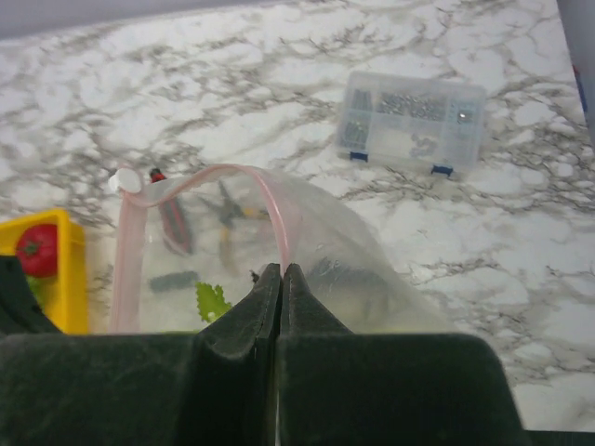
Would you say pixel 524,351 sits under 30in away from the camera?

yes

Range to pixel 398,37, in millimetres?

615

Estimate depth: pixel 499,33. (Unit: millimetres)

589

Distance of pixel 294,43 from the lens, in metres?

0.642

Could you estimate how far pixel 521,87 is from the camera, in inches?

22.0

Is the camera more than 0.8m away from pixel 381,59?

no

